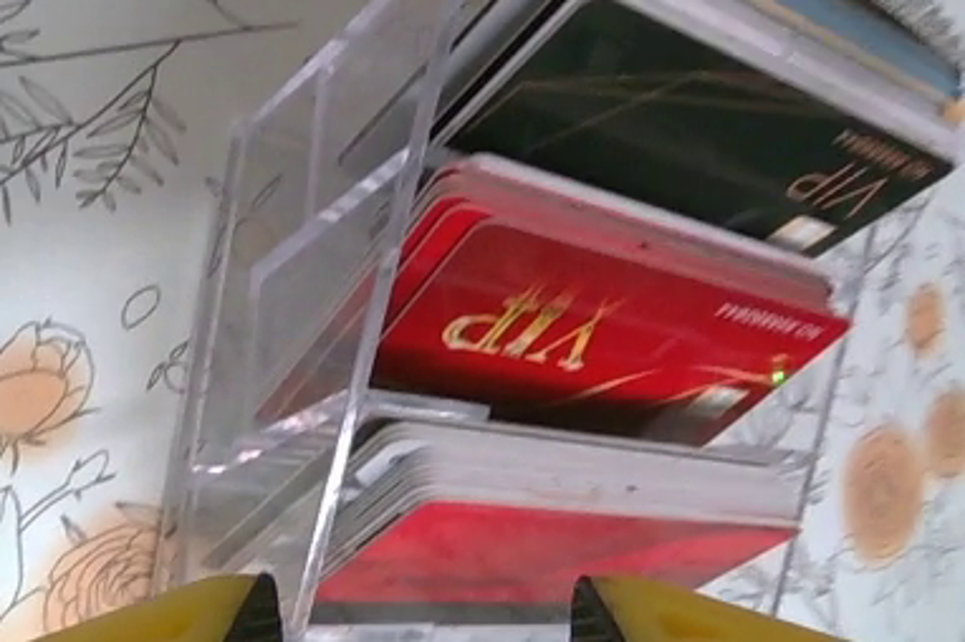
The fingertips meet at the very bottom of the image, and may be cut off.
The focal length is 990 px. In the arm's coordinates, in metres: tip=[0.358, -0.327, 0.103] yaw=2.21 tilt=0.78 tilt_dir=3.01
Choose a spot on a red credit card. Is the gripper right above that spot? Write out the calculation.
Red credit card: at (453, 549)
Spot straight below the gripper: (132, 500)
Offset right in the picture ≈ 0.035 m
Offset up in the picture ≈ -0.005 m
Picture right, in the arm's axes = (cos(yaw), sin(yaw)) = (cos(2.21), sin(2.21)) = (-0.597, 0.803)
Picture up, in the arm's axes = (-sin(yaw), cos(yaw)) = (-0.803, -0.597)
Move = offset right × picture right + offset up × picture up = 0.035 × (-0.597, 0.803) + (-0.005) × (-0.803, -0.597) = (-0.017, 0.031) m
Target = tip + move = (0.358, -0.327) + (-0.017, 0.031) = (0.341, -0.296) m
Distance to move = √((-0.017)² + 0.031²) = 0.035 m
Lined up (within 0.02 m)? 0.035 ≥ 0.02, so no
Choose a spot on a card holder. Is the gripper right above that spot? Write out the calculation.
Card holder: at (317, 200)
Spot straight below the gripper: (132, 500)
Offset right in the picture ≈ 0.017 m
Offset up in the picture ≈ 0.048 m
Picture right, in the arm's axes = (cos(yaw), sin(yaw)) = (cos(2.21), sin(2.21)) = (-0.597, 0.803)
Picture up, in the arm's axes = (-sin(yaw), cos(yaw)) = (-0.803, -0.597)
Move = offset right × picture right + offset up × picture up = 0.017 × (-0.597, 0.803) + 0.048 × (-0.803, -0.597) = (-0.049, -0.015) m
Target = tip + move = (0.358, -0.327) + (-0.049, -0.015) = (0.309, -0.342) m
Distance to move = √((-0.049)² + (-0.015)²) = 0.051 m
Lined up (within 0.02 m)? 0.051 ≥ 0.02, so no
